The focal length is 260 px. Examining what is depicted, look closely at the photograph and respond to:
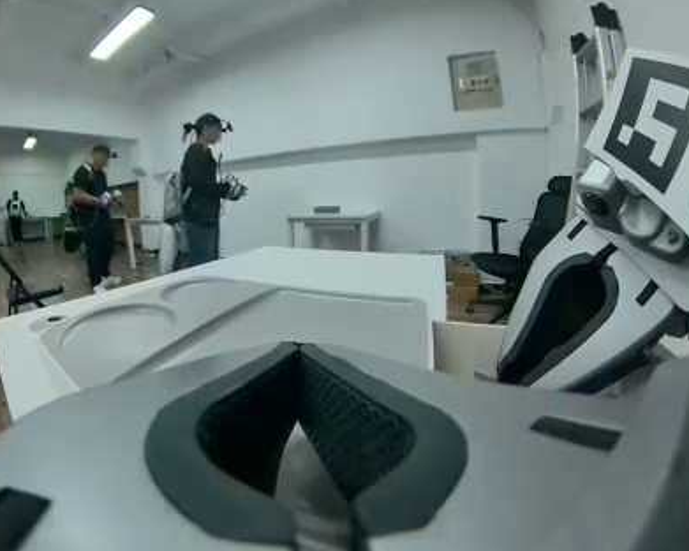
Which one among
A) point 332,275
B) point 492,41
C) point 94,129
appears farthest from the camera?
point 94,129

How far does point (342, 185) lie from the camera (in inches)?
105.76

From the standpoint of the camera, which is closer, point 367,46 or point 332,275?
point 332,275

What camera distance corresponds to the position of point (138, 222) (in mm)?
2769

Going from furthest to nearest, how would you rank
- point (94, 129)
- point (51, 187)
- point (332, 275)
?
point (51, 187) > point (94, 129) > point (332, 275)

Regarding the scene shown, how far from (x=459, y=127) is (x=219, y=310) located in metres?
2.604

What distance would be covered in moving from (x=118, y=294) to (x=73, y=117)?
162.28 inches

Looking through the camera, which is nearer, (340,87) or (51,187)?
(340,87)

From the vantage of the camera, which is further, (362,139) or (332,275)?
(362,139)

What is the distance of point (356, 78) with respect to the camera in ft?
7.112

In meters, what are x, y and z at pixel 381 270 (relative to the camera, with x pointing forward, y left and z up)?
(0.627, -0.086, 0.011)

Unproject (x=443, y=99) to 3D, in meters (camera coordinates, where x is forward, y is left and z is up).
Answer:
(2.054, -0.965, 1.533)

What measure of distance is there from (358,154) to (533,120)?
167.9 centimetres

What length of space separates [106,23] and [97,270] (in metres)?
3.023

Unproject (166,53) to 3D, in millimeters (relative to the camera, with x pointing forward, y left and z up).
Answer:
(2058, 2147, 2678)

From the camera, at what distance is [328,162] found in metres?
2.633

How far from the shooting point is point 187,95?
8.936 ft

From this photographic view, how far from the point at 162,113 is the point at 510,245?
4.843m

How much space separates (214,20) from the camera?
1.935m

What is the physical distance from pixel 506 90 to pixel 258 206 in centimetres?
291.5

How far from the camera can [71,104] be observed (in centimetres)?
191.1

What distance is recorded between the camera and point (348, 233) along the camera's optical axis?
2.813 m

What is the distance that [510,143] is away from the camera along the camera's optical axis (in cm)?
205.5
